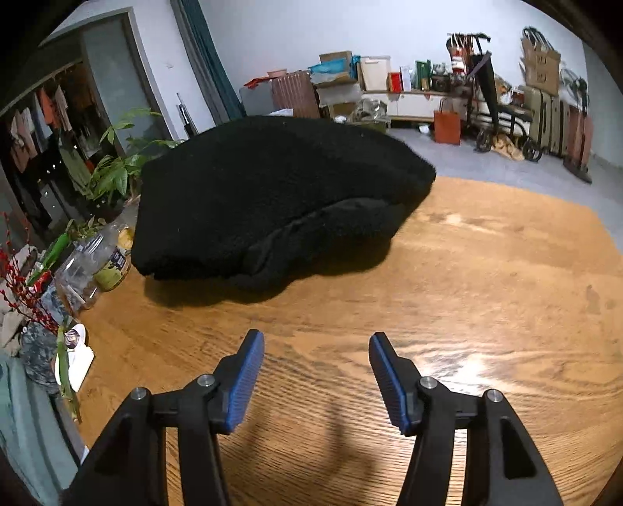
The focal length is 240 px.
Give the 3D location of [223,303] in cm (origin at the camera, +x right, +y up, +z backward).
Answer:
(-12.1, -4.5, -30.5)

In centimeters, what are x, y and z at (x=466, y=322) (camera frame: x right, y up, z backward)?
(16.3, -5.5, -21.1)

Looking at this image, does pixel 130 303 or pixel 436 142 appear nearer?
pixel 130 303

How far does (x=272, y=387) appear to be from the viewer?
8.43 inches

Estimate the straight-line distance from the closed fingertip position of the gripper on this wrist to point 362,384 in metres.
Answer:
0.107

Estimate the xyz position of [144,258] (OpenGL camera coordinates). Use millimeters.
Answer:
(-248, 18, -286)

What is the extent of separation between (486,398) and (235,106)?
3.132m

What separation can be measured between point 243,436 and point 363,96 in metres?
2.315

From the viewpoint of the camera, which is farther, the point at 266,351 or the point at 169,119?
the point at 169,119

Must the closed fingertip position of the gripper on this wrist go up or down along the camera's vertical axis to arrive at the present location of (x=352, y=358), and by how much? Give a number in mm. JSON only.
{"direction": "down", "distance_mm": 49}

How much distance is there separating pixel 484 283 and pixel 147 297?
52.3 cm

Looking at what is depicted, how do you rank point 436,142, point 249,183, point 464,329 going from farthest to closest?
point 436,142 > point 249,183 > point 464,329

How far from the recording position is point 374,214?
0.262 meters

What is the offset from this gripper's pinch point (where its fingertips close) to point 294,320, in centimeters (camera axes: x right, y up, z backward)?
(-2.2, -2.0, -13.5)

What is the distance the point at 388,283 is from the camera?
0.271 m

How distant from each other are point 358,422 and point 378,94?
228.8cm

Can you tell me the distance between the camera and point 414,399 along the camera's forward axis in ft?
0.226

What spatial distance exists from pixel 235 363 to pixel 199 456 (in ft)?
0.152

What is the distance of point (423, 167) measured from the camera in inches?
13.85

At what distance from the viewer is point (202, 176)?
30.2cm

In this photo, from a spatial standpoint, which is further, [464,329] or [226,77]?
[226,77]

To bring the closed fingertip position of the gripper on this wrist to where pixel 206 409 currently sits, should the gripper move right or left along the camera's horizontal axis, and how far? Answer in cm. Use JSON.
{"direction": "left", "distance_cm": 3.6}

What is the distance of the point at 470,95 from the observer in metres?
1.139

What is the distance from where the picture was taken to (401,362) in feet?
0.291

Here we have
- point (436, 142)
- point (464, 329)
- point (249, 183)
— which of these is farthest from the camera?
point (436, 142)

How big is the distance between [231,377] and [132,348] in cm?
33.3

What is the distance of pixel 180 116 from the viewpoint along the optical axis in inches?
72.12
